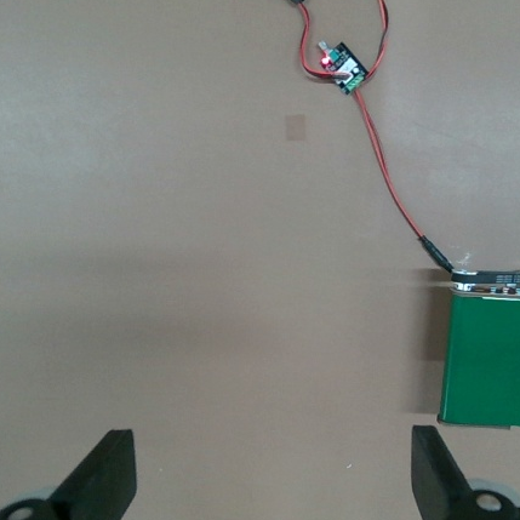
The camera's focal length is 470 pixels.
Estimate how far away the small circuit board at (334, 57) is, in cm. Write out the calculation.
Actual size ≈ 6.4 cm
Edges: (322, 42), (358, 85)
Size in pixels = sqrt((358 - 322)^2 + (85 - 42)^2) = 56 px
Distance from the camera = focal length * actual size / size in pixels = 470 * 6.4 / 56 = 53.7 cm
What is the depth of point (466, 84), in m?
0.55
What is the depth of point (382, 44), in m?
0.54
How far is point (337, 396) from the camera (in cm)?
60.2
